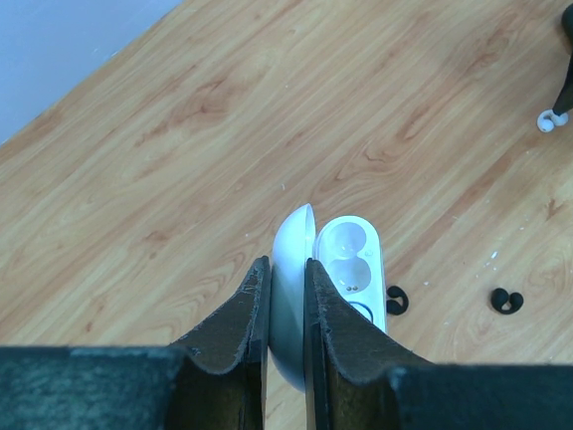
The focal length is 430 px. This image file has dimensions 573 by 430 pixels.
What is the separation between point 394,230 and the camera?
0.43m

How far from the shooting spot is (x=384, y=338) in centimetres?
8.2

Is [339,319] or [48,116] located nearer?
[339,319]

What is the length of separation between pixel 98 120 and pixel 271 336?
1.571ft

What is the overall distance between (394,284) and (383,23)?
1.024 ft

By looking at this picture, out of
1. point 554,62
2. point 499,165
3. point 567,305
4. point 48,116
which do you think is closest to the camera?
point 567,305

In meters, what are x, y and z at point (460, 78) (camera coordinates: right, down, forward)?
(0.192, -0.151, 0.472)

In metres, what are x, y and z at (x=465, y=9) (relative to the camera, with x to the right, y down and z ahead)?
(0.210, -0.242, 0.500)

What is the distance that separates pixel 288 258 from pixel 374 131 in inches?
13.93

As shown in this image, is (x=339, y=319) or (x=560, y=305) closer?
(x=339, y=319)

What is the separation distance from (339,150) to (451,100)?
0.440ft

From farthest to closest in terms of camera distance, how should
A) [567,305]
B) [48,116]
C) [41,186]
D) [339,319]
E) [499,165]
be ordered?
[48,116] → [41,186] → [499,165] → [567,305] → [339,319]

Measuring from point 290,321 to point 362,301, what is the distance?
31 millimetres

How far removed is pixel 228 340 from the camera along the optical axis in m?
0.08

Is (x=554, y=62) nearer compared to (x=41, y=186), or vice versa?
(x=554, y=62)

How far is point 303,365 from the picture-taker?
4.91 inches

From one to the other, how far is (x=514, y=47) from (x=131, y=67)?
45.7 centimetres

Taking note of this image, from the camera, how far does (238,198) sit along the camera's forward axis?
1.525ft

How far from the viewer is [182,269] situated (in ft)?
1.47

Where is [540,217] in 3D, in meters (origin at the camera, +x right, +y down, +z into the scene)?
(0.246, 0.002, 0.410)

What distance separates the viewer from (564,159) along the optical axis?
0.42 m

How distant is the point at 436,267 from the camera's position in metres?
0.41

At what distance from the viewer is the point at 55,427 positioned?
3.1 cm
